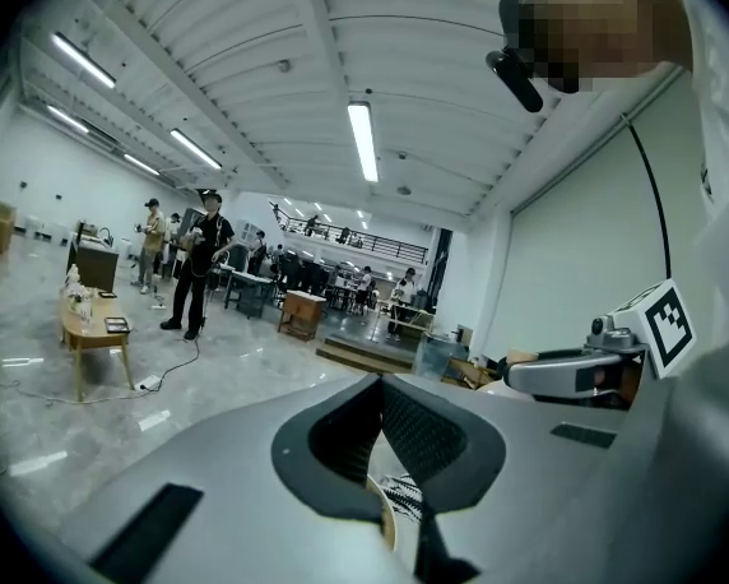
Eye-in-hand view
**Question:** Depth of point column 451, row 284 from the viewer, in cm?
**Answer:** From the look of it, point column 451, row 284 is 339 centimeters from the camera.

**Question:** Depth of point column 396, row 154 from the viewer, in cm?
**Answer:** From the look of it, point column 396, row 154 is 206 centimeters from the camera.

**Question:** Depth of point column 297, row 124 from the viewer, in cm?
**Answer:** From the look of it, point column 297, row 124 is 185 centimeters from the camera.

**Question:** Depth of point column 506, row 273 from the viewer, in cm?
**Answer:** From the look of it, point column 506, row 273 is 188 centimeters from the camera.

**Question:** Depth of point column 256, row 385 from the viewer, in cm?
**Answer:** From the look of it, point column 256, row 385 is 157 centimeters from the camera.

